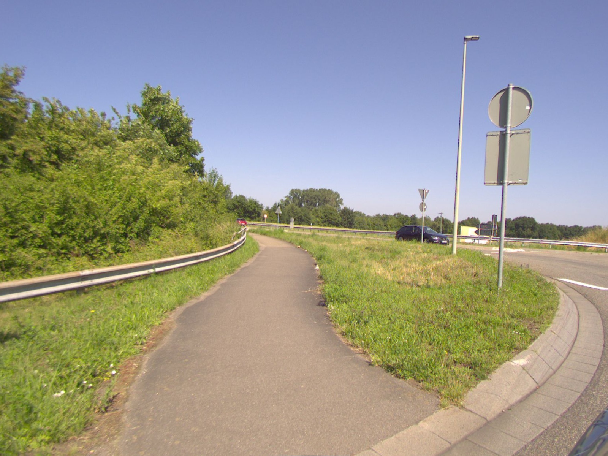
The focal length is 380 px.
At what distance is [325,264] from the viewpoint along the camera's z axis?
1157 cm

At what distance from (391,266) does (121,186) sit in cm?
943

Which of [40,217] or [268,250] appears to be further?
[268,250]

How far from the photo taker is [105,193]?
11.7m

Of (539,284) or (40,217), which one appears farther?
(40,217)

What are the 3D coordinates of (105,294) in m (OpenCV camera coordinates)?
(-3.77, 1.22, 7.28)

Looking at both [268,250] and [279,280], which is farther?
[268,250]

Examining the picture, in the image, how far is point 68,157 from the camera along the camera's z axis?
48.6 feet

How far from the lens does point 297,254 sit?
17634 mm

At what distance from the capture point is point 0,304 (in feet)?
19.6

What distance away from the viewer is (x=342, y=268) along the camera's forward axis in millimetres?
11498

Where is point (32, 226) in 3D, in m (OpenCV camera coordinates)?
(-5.93, -0.04, 8.39)

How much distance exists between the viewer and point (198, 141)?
34.2m

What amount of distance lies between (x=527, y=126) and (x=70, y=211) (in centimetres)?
1006

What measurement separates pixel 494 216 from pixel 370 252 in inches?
507

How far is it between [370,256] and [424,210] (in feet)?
26.3

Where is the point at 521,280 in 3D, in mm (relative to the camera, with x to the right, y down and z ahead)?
(4935, 1147, 8458)

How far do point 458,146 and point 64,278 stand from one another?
13.1 meters

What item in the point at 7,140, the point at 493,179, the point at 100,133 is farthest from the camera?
the point at 100,133

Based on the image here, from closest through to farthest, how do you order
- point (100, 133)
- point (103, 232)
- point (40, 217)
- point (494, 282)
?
point (494, 282)
point (40, 217)
point (103, 232)
point (100, 133)

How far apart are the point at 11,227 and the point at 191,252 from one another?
14.3 ft

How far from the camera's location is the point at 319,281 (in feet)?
29.9

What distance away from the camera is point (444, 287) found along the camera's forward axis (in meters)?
7.79
